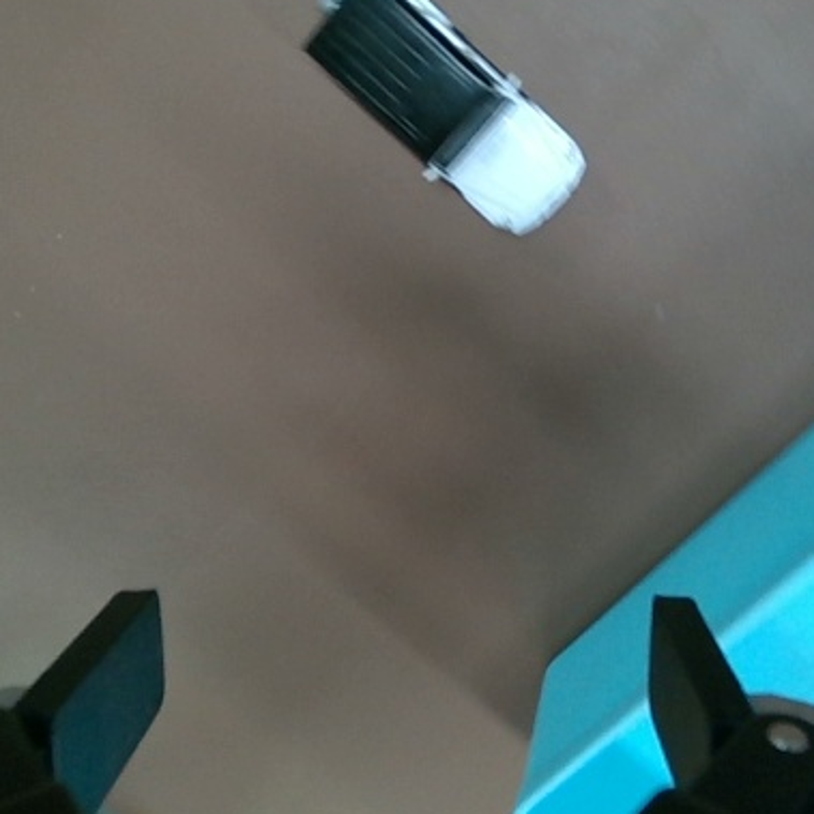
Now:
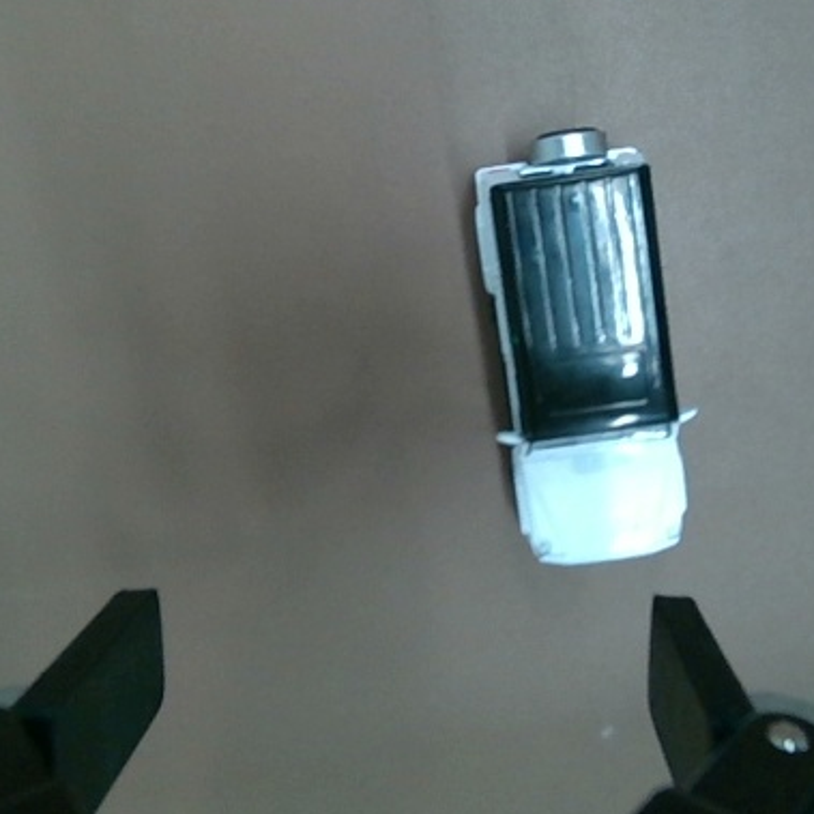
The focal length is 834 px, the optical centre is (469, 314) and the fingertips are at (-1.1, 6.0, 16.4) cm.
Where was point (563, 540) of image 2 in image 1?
[515, 211]
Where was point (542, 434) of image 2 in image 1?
[447, 157]
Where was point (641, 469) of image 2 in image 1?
[522, 135]
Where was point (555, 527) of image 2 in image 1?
[504, 207]
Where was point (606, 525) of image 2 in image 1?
[532, 182]
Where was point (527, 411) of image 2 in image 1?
[430, 151]
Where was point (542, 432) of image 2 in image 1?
[446, 156]
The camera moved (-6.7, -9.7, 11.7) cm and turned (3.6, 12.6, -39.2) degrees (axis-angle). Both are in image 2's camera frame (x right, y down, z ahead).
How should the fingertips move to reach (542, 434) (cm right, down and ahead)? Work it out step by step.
In image 1: (447, 157)
Lens distortion: small
Without the rotation = (447, 157) rotated by (-3.6, -12.6, 39.2) degrees = (364, 166)
Parallax in y = 166 - 434 = -268 px
Pixels from centre = 166 - 314 = -148 px
Depth = (focal length · move down - pixels from centre · move ahead) / parallax = (834 · (-9.7) - (-148) · 11.7) / (-268) = (-8089.8 - (-1731.6)) / (-268) = -6358.2 / (-268) = 23.7 cm
Right of the camera = (x - centre x) · depth / focal length = (542 - 469) · 23.7 / 834 = 2.1 cm
Down from the camera = (y - centre y) · depth / focal length = (434 - 314) · 23.7 / 834 = 3.4 cm
Offset = (right, down, depth) - fingertips = (2.1, 3.4, 23.7) - (-1.1, 6.0, 16.4) = (3.2, -2.6, 7.3) cm
Between the fingers? no
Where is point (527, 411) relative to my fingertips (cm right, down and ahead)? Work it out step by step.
In image 1: (430, 151)
Lens distortion: small
Without the rotation = (430, 151) rotated by (-3.6, -12.6, 39.2) degrees = (355, 150)
Parallax in y = 150 - 411 = -261 px
Pixels from centre = 150 - 314 = -164 px
Depth = (focal length · move down - pixels from centre · move ahead) / parallax = (834 · (-9.7) - (-164) · 11.7) / (-261) = (-8089.8 - (-1918.8)) / (-261) = -6171 / (-261) = 23.6 cm
Right of the camera = (x - centre x) · depth / focal length = (527 - 469) · 23.6 / 834 = 1.6 cm
Down from the camera = (y - centre y) · depth / focal length = (411 - 314) · 23.6 / 834 = 2.7 cm
Offset = (right, down, depth) - fingertips = (1.6, 2.7, 23.6) - (-1.1, 6.0, 16.4) = (2.7, -3.3, 7.2) cm
Between the fingers? no
